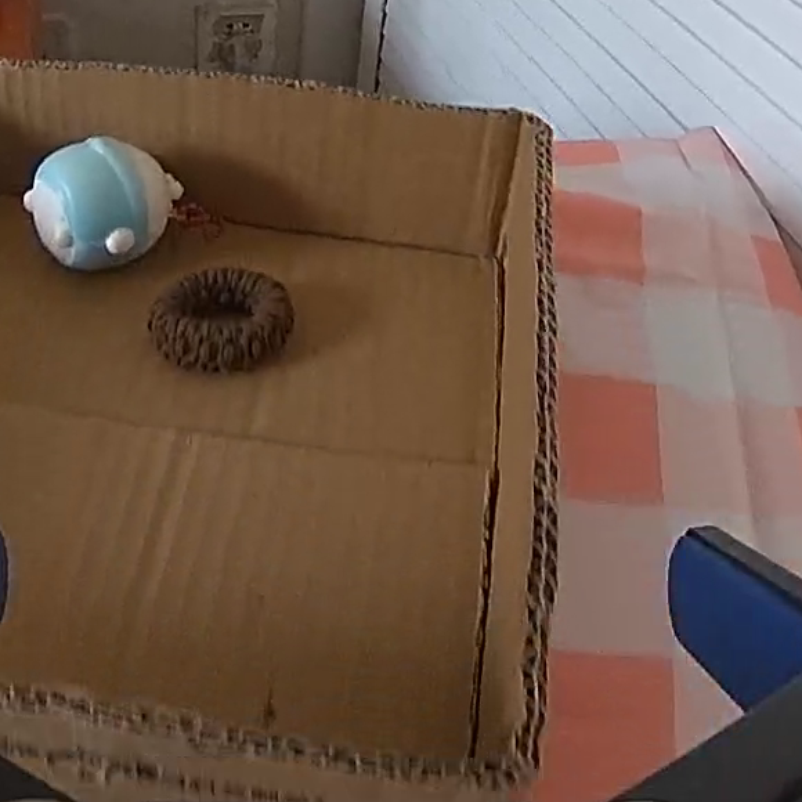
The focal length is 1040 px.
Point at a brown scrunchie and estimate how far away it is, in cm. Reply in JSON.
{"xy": [226, 318], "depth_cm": 34.0}
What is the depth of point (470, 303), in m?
0.368
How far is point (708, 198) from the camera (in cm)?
45.1
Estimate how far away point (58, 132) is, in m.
0.381
